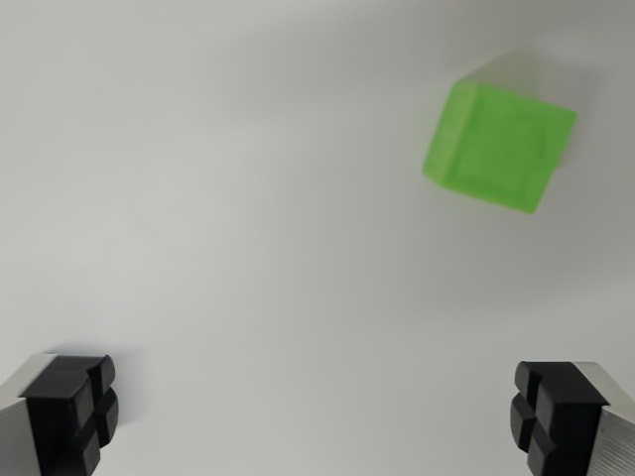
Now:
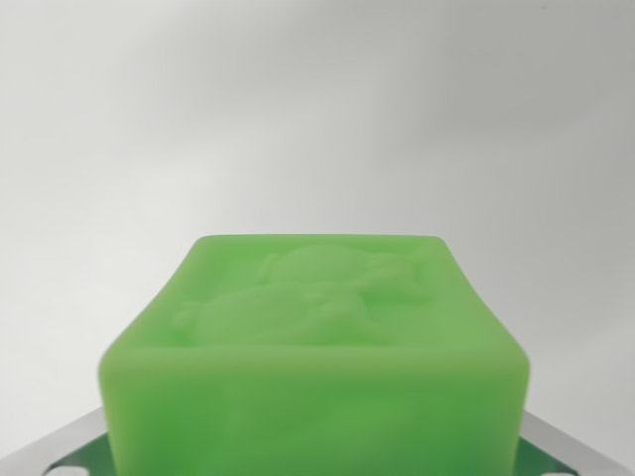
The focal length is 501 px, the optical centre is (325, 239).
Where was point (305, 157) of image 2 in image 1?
[396, 135]
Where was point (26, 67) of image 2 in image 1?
[221, 24]
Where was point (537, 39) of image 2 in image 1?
[574, 92]
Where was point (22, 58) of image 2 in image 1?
[220, 16]
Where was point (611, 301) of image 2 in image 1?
[580, 290]
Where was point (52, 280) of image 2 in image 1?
[188, 181]
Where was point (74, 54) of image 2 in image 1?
[258, 23]
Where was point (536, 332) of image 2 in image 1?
[523, 301]
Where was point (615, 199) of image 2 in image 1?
[600, 216]
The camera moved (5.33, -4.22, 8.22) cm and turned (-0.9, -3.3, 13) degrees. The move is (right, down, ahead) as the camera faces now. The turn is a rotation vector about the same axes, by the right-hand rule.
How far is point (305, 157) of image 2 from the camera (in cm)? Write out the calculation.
Match in image 1: (396, 135)
Lens distortion: small
Without the rotation = (396, 135) rotated by (0.9, 3.3, -13) degrees = (399, 109)
Parallax in x = 399 - 305 = 94 px
Pixels from centre = 399 - 325 = 74 px
Depth = (focal length * move right - pixels from centre * move ahead) / parallax = (501 * 5.33 - 74 * 8.22) / 94 = (2670.33 - 608.28) / 94 = 2062.05 / 94 = 21.9 cm
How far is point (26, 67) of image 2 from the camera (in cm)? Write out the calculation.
Match in image 1: (221, 24)
Lens distortion: small
Without the rotation = (221, 24) rotated by (0.9, 3.3, -13) degrees = (204, 43)
Parallax in x = 204 - 26 = 178 px
Pixels from centre = 204 - 325 = -121 px
Depth = (focal length * move right - pixels from centre * move ahead) / parallax = (501 * 5.33 - (-121) * 8.22) / 178 = (2670.33 - (-994.62)) / 178 = 3664.95 / 178 = 20.6 cm
